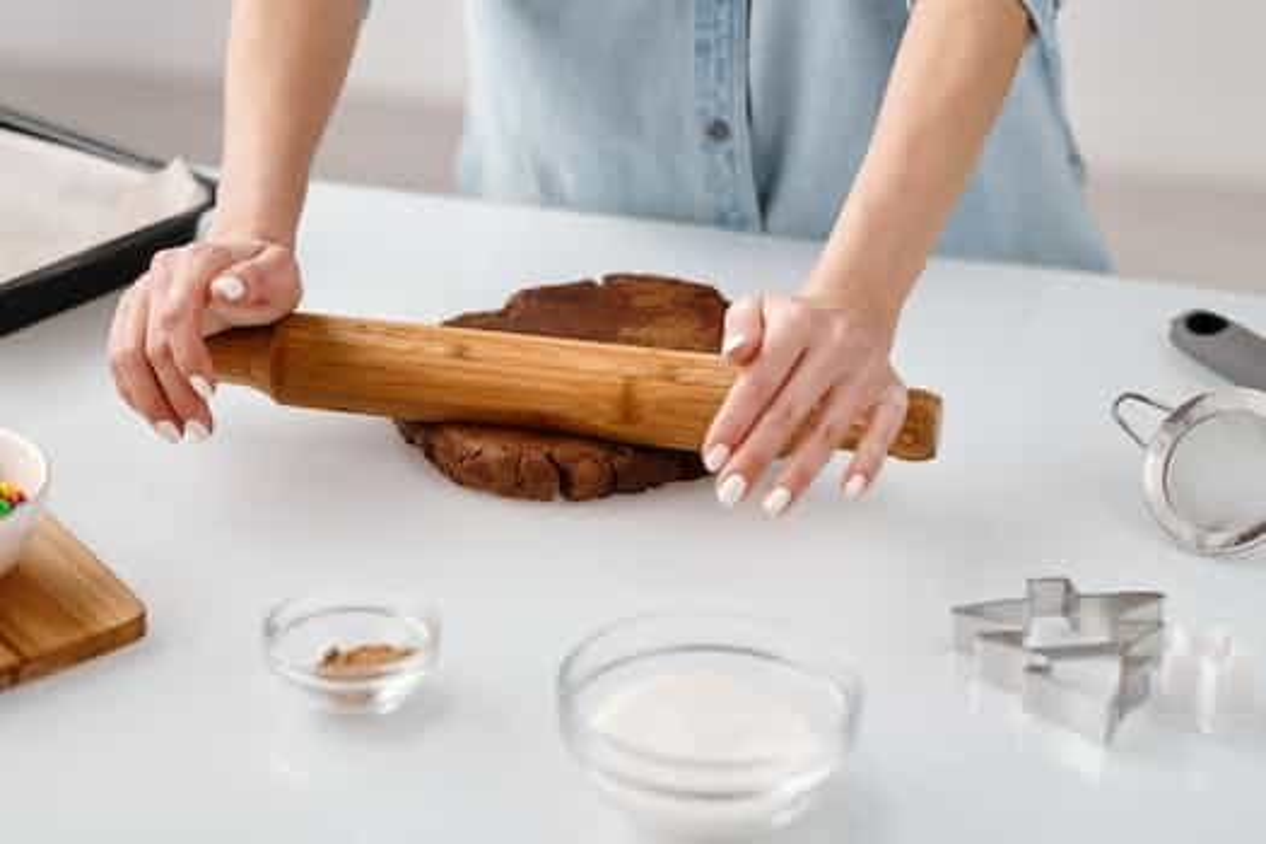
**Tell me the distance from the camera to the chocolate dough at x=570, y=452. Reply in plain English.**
The distance between the lens and the chocolate dough at x=570, y=452 is 1.66 m.

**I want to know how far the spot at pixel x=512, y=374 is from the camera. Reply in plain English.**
Seen from the camera, the spot at pixel x=512, y=374 lies at a depth of 1.67 m.

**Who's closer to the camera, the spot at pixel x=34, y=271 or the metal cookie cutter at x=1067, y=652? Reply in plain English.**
Weighing the spot at pixel x=34, y=271 against the metal cookie cutter at x=1067, y=652 for camera distance, the nearer is the metal cookie cutter at x=1067, y=652.

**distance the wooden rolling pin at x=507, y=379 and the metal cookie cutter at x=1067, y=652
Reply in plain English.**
Between the wooden rolling pin at x=507, y=379 and the metal cookie cutter at x=1067, y=652, the distance is 0.34 m.

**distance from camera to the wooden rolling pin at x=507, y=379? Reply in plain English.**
Looking through the camera, the wooden rolling pin at x=507, y=379 is about 1.67 m away.

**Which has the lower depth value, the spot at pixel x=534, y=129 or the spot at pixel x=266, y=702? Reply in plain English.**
The spot at pixel x=534, y=129 and the spot at pixel x=266, y=702 differ in depth, and the closer of them is the spot at pixel x=266, y=702.

